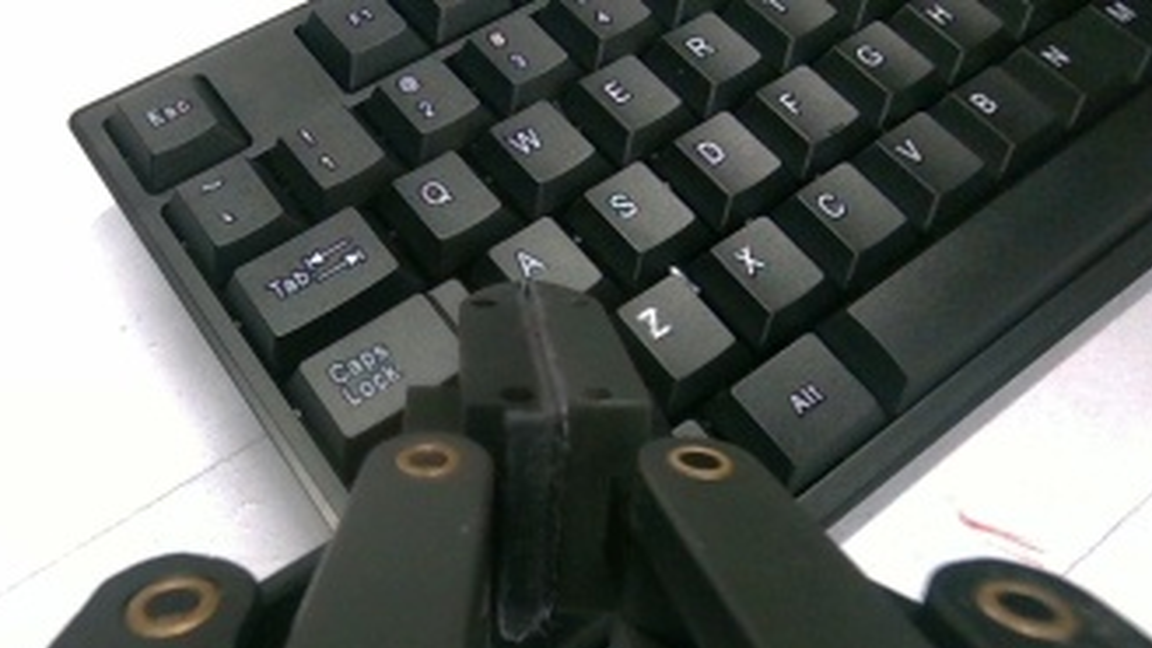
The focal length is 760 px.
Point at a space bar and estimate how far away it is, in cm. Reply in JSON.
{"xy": [961, 292], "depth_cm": 11.6}
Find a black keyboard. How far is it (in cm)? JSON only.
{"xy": [852, 187], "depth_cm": 12.2}
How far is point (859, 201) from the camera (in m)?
0.121
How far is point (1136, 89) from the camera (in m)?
0.137
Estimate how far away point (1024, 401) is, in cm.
12.8
